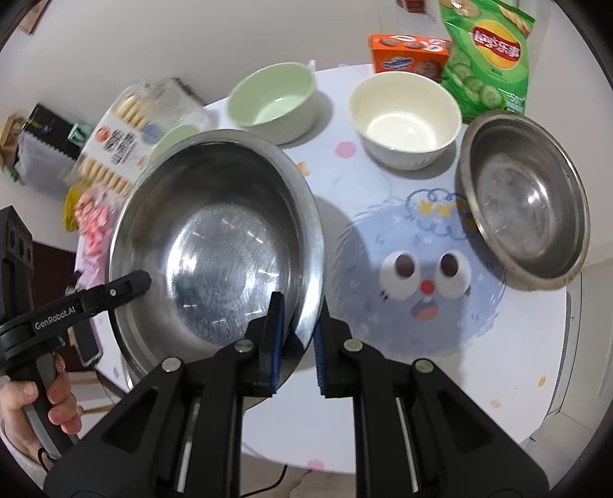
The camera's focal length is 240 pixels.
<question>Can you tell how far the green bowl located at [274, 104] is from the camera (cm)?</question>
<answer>30.3</answer>
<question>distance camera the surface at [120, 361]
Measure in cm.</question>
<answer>30.7</answer>
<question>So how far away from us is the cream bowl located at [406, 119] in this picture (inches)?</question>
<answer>9.2</answer>
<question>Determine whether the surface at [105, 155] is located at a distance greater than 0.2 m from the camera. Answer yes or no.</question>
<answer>Yes</answer>
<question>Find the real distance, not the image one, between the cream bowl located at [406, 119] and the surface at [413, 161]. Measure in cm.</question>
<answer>9.1</answer>
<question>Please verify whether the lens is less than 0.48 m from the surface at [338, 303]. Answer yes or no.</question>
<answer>Yes</answer>
